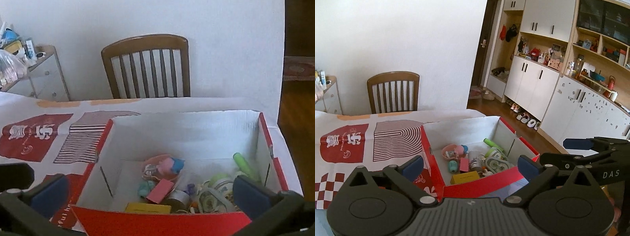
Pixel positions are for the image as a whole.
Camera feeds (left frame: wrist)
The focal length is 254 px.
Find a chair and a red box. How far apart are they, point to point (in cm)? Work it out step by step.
Chair: at (147, 66), depth ≈ 135.0 cm
Red box: at (157, 226), depth ≈ 27.9 cm
Gap in the image plane ≈ 40.7 cm
Depth gap = 135.0 - 27.9 = 107.1 cm
Straight-line distance = sqrt(gap in the image plane^2 + depth gap^2) = sqrt(40.7^2 + 107.1^2) = 114.6 cm
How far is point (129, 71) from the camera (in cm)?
135.9
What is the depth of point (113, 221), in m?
0.291
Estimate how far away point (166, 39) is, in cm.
122.6
